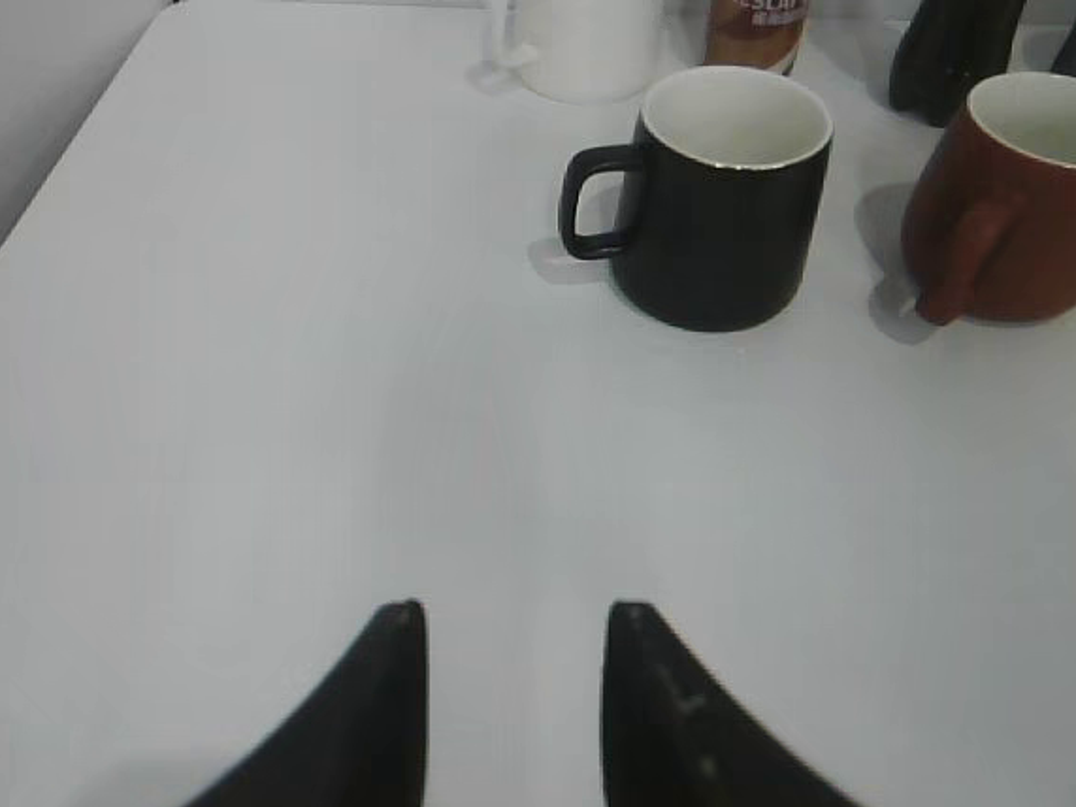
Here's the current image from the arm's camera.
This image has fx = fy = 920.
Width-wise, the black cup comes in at 4.2 in.
